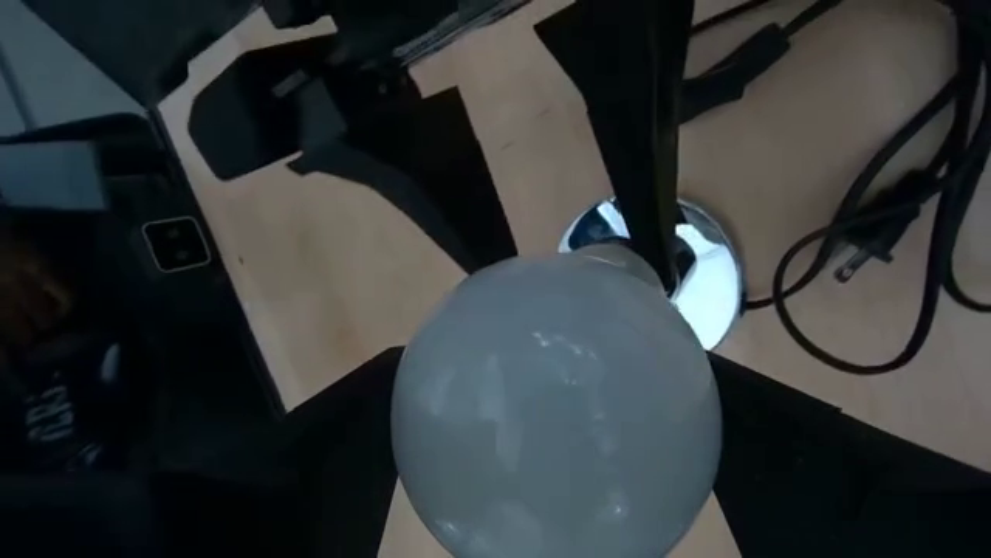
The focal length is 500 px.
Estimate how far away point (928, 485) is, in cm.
5.5
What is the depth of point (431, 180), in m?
0.15
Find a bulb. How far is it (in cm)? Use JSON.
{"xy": [559, 428], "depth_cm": 7.6}
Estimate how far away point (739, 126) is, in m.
0.24
